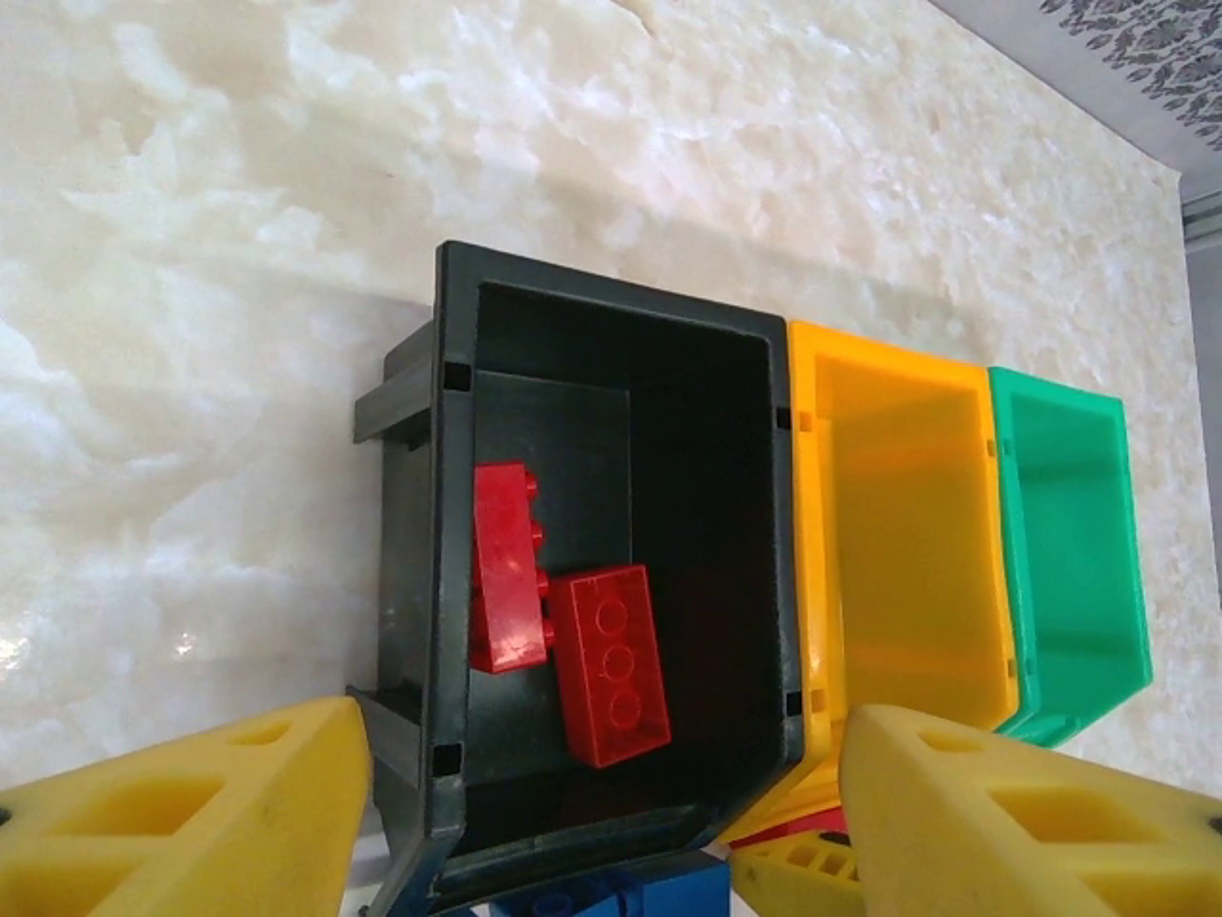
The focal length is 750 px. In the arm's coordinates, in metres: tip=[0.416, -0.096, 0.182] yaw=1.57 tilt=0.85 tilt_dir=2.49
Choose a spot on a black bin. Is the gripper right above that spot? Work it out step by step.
Black bin: at (443, 574)
Where the gripper would land: (295, 659)
Offset right in the image ~ 0.014 m
Offset up in the image ~ 0.024 m
Image right, in the arm's axes = (cos(yaw), sin(yaw)) = (cos(1.57), sin(1.57)) = (0.001, 1.000)
Image up, in the arm's axes = (-sin(yaw), cos(yaw)) = (-1.000, 0.001)
Move = offset right * image right + offset up * image up = 0.014 * (0.001, 1.000) + 0.024 * (-1.000, 0.001) = (-0.024, 0.014) m
New position = tip + move = (0.416, -0.096) + (-0.024, 0.014) = (0.392, -0.082) m
Distance to move = sqrt((-0.024)**2 + 0.014**2) = 0.028 m
Lined up (within 0.02 m)? 0.028 >= 0.02, so no
